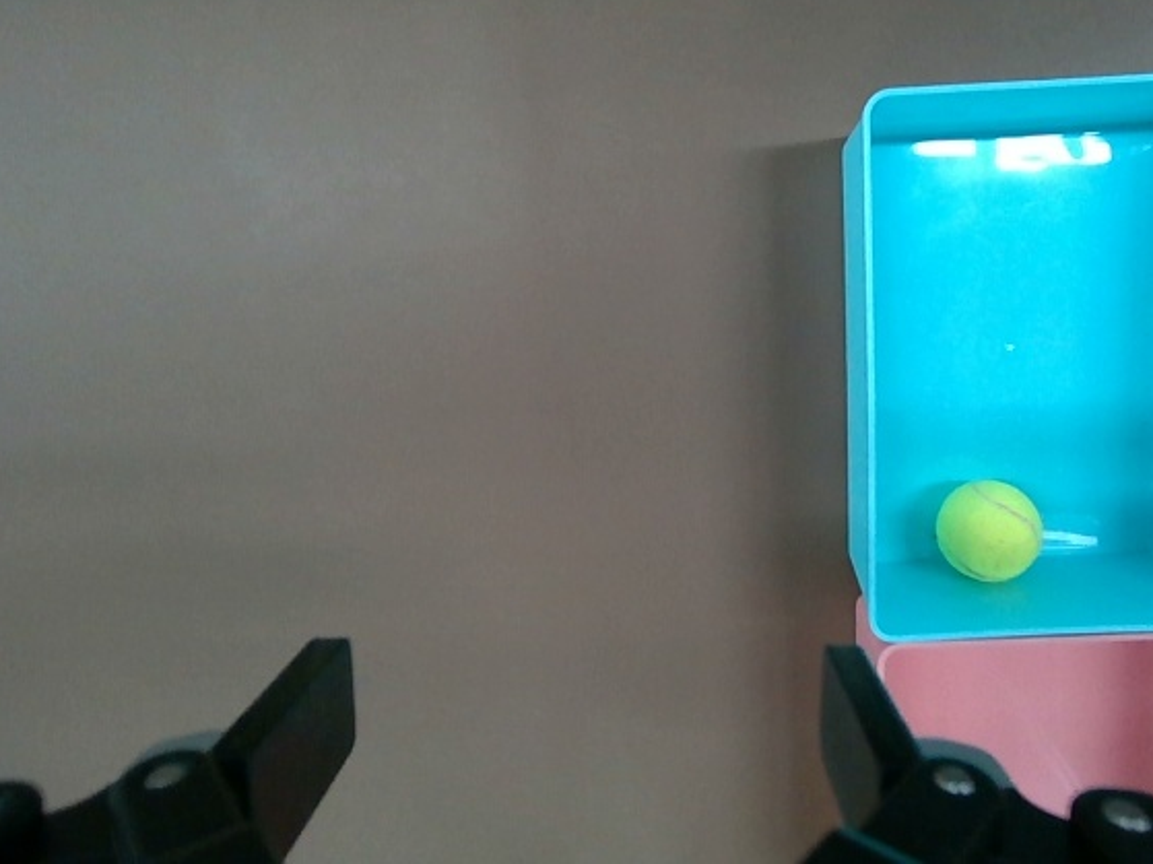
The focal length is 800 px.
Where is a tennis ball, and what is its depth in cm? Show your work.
Location: (991, 530)
Opposite edges: (935, 532), (1044, 532)
Apparent size = 1044 − 935 = 109 px
Physical size ≈ 6.9 cm
Depth = focal length × physical size / apparent size = 800 × 6.9 / 109 = 50.6 cm
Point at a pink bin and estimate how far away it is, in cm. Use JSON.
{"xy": [1075, 702], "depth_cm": 58.3}
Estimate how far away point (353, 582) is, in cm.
58.7
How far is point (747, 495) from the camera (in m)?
0.57
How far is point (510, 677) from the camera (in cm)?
59.5
